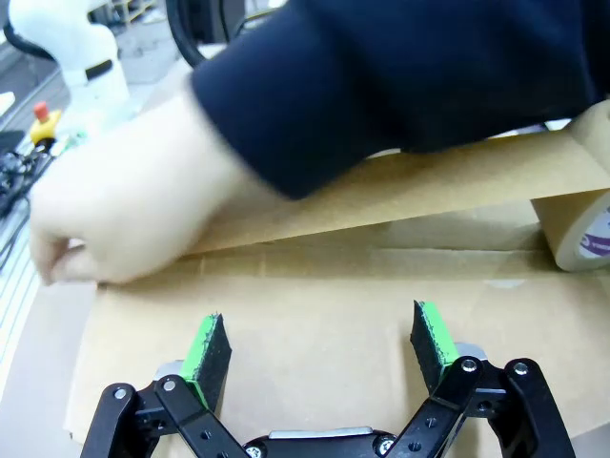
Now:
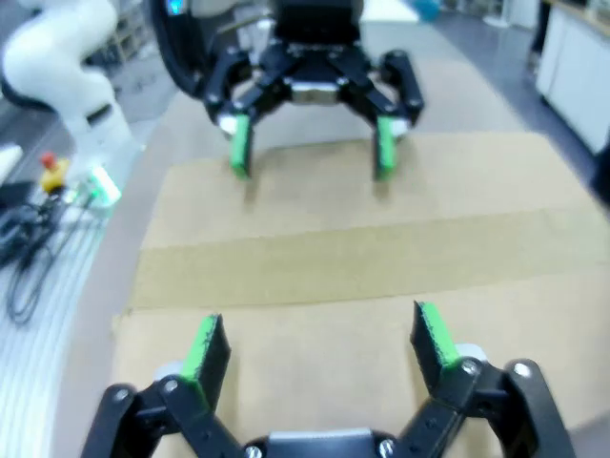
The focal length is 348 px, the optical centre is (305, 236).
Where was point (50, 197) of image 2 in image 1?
[36, 147]
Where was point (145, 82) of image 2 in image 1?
[146, 47]
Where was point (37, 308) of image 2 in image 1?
[9, 260]
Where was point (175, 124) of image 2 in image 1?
[175, 90]
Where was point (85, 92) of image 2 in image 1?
[88, 44]
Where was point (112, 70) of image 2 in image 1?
[115, 30]
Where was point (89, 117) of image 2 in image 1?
[88, 71]
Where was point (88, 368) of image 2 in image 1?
[55, 328]
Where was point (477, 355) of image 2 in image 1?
on the gripper
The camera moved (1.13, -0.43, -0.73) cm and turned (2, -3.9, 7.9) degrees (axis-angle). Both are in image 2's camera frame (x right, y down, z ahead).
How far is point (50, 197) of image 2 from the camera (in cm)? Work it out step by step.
Same point in image 1: (36, 147)
Lens distortion: too large to triangulate
Depth ≈ 64.9 cm
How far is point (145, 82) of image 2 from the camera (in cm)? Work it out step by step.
Same point in image 1: (146, 47)
Lens distortion: too large to triangulate
Depth ≈ 255.0 cm
